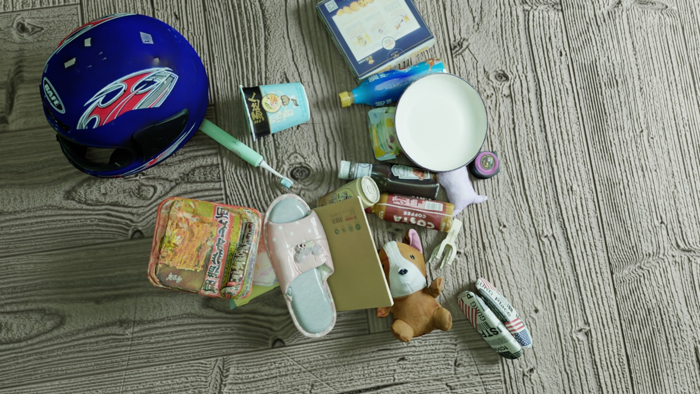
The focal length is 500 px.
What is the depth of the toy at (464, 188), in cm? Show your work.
Opposite edges: (438, 172), (458, 213)
Actual size across the view ~ 9.2 cm
Apparent size = sqrt((458 - 438)**2 + (213 - 172)**2) = 46 px
Depth = focal length * actual size / apparent size = 500 * 9.2 / 46 = 100.0 cm
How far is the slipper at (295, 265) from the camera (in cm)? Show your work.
Opposite edges: (280, 195), (326, 334)
Actual size across the view ~ 27.0 cm
Apparent size = sqrt((326 - 280)**2 + (334 - 195)**2) = 146 px
Depth = focal length * actual size / apparent size = 500 * 27.0 / 146 = 92.5 cm
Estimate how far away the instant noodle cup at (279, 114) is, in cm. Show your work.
Opposite edges: (245, 113), (307, 98)
Actual size across the view ~ 12.6 cm
Apparent size = sqrt((307 - 245)**2 + (113 - 98)**2) = 64 px
Depth = focal length * actual size / apparent size = 500 * 12.6 / 64 = 98.4 cm
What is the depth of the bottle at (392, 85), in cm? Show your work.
Opposite edges: (340, 101), (445, 69)
Actual size across the view ~ 22.1 cm
Apparent size = sqrt((445 - 340)**2 + (101 - 69)**2) = 110 px
Depth = focal length * actual size / apparent size = 500 * 22.1 / 110 = 100.5 cm
